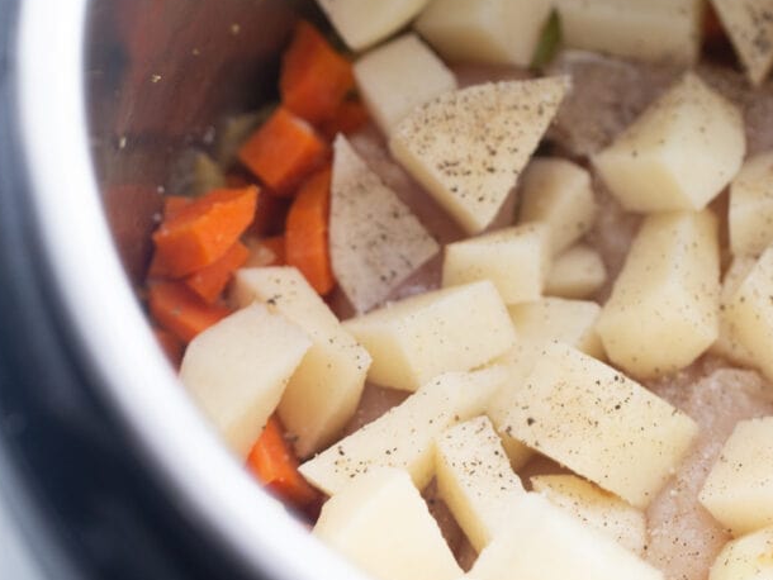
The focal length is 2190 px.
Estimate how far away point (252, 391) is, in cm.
37.8
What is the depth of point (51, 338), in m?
0.301
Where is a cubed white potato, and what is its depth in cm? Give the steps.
Position in the image: (404, 431)
Edge pixels: (313, 485), (503, 374)
Span in pixels = sqrt((503 - 313)^2 + (485 - 374)^2) = 220 px
Actual span ≈ 3.9 cm
Depth = focal length * actual span / span in pixels = 2190 * 3.9 / 220 = 38.8 cm
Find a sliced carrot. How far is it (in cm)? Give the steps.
Position in the image: (311, 232)
Edge pixels: (311, 176), (312, 288)
Span in pixels = sqrt((312 - 311)^2 + (288 - 176)^2) = 112 px
Actual span ≈ 2.2 cm
Depth = focal length * actual span / span in pixels = 2190 * 2.2 / 112 = 43.0 cm
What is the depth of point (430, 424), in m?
0.393
